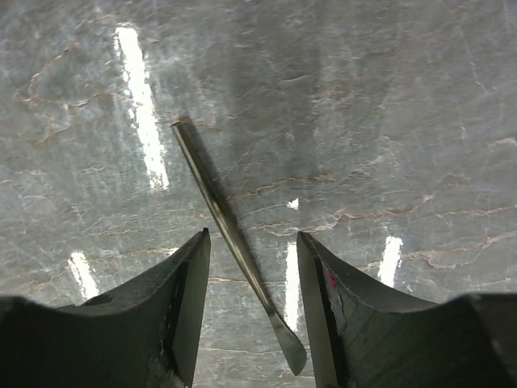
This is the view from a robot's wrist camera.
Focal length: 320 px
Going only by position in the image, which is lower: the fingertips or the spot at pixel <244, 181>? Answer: The fingertips are lower in the image.
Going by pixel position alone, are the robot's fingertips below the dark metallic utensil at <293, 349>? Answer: No.
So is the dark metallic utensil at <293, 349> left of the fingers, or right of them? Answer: The dark metallic utensil at <293, 349>? right.
